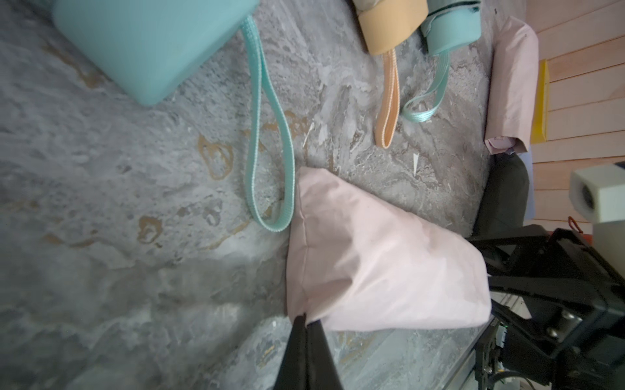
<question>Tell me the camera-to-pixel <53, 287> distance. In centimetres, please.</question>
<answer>6</answer>
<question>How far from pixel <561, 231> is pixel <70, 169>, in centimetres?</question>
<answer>34</answer>
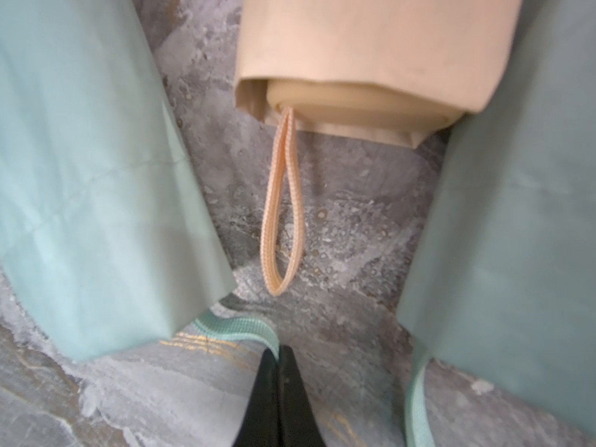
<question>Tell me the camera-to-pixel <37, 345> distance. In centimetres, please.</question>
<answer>10</answer>
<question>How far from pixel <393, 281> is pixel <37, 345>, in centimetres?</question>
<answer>15</answer>
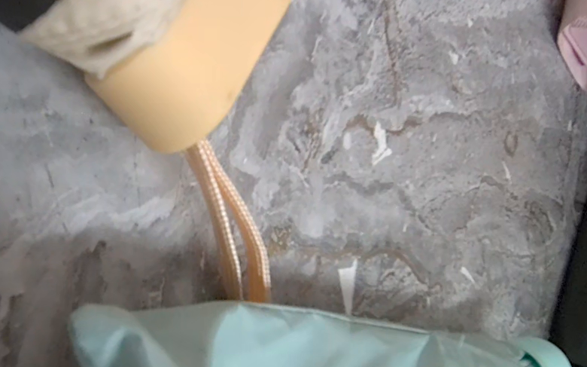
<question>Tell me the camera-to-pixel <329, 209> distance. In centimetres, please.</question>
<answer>17</answer>
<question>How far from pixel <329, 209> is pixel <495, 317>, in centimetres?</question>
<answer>13</answer>
